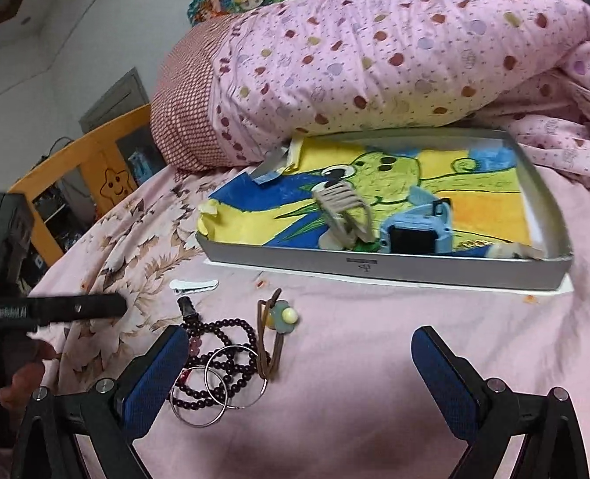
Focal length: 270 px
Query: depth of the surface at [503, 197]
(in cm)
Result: 21.2 cm
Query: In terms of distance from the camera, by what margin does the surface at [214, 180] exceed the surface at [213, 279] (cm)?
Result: 23.5 cm
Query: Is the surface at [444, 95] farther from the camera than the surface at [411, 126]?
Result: no
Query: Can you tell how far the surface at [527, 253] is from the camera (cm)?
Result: 12.1 cm
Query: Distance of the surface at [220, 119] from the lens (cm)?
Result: 38.7 cm
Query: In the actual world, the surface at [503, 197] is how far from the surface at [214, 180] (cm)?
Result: 46.4 cm
